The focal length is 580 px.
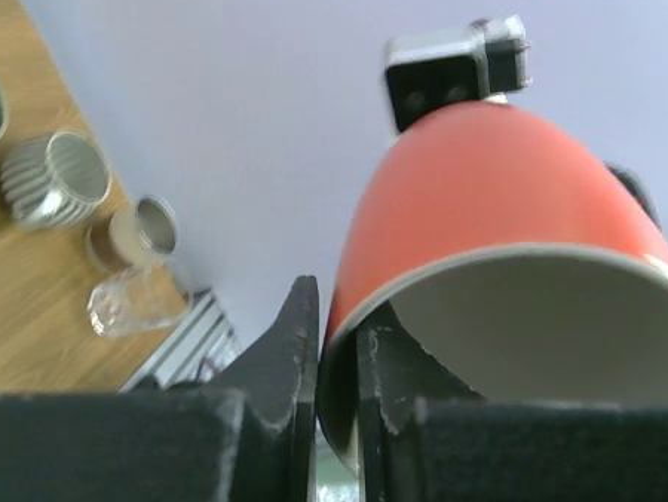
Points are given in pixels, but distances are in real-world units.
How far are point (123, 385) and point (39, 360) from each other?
0.387 feet

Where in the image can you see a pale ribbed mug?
(57,177)

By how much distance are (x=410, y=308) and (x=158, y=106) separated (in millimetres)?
739

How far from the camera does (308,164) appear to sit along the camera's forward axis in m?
0.81

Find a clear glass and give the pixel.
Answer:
[135, 302]

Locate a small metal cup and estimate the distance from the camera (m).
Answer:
(137, 235), 0.685 m

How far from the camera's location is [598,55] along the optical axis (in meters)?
0.69

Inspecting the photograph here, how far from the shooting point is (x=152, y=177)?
864mm

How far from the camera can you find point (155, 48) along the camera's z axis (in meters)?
0.79

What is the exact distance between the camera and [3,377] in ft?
1.80

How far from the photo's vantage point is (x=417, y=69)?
24.3 cm

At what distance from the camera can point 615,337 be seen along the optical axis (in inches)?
5.83

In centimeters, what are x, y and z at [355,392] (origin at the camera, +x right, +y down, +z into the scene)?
(0.3, 1.9, 7.9)

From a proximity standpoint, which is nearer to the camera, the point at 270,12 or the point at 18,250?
the point at 18,250

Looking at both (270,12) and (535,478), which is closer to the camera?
(535,478)

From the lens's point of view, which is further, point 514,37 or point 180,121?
point 180,121

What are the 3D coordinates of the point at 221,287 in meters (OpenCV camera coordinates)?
(-0.175, 0.056, 0.916)

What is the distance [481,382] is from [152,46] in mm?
760

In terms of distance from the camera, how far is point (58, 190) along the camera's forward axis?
588mm

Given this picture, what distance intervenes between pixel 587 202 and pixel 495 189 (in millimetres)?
18
